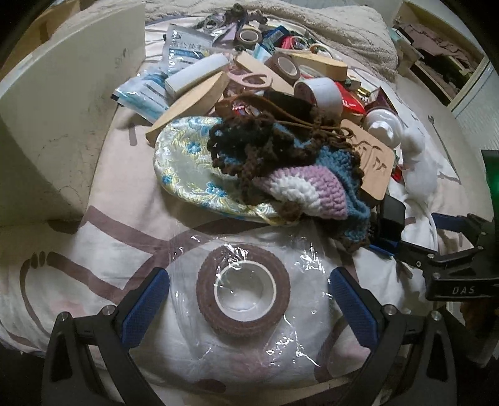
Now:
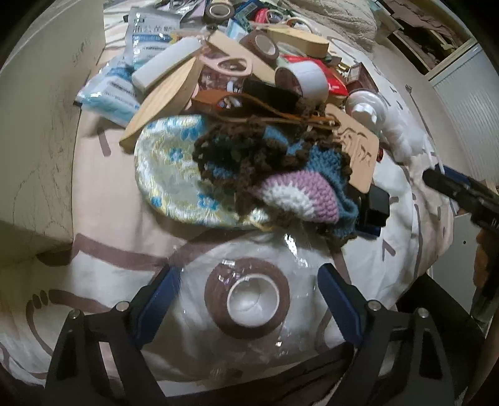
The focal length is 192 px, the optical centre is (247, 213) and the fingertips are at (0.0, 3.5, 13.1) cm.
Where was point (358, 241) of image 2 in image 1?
[371, 257]
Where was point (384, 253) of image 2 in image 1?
[399, 274]
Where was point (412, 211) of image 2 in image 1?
[429, 235]
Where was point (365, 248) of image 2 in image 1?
[379, 266]
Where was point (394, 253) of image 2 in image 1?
[410, 276]
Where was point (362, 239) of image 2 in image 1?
[376, 256]
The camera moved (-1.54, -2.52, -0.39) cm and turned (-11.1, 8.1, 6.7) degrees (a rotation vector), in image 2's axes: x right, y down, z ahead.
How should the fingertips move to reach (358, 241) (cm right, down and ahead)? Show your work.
In image 1: (371, 257)
Lens distortion: significant, but it mostly cancels in the depth
Without the rotation = (371, 257) rotated by (11.1, -8.1, -6.7) degrees = (336, 205)
Shift in y = 205 - 241 = -36 px
Pixels from centre = 205 - 213 = -8 px
Depth = (focal length * move down - pixels from centre * move ahead) / shift = (192 * (-2.52) - (-8) * (-0.39)) / (-36) = (-483.84 - 3.12) / (-36) = -486.96 / (-36) = 13.5 cm
Right of the camera: about 8.9 cm
Down from the camera: about 2.3 cm
From the fingertips = (right, down, depth) - fingertips = (8.9, 2.3, 13.5) - (0.0, 3.5, 13.1) = (8.9, -1.2, 0.4) cm
If I closed now, would that point be between the fingertips? no
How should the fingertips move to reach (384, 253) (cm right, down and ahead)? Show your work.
In image 1: (399, 274)
Lens distortion: significant, but it mostly cancels in the depth
Without the rotation = (399, 274) rotated by (11.1, -8.1, -6.7) degrees = (358, 217)
Shift in y = 217 - 253 = -36 px
Pixels from centre = 217 - 213 = 4 px
Depth = (focal length * move down - pixels from centre * move ahead) / shift = (192 * (-2.52) - 4 * (-0.39)) / (-36) = (-483.84 - (-1.56)) / (-36) = -482.28 / (-36) = 13.4 cm
Right of the camera: about 12.0 cm
Down from the camera: about 3.5 cm
From the fingertips = (right, down, depth) - fingertips = (12.0, 3.5, 13.4) - (0.0, 3.5, 13.1) = (12.0, 0.0, 0.3) cm
If I closed now, would that point be between the fingertips? no
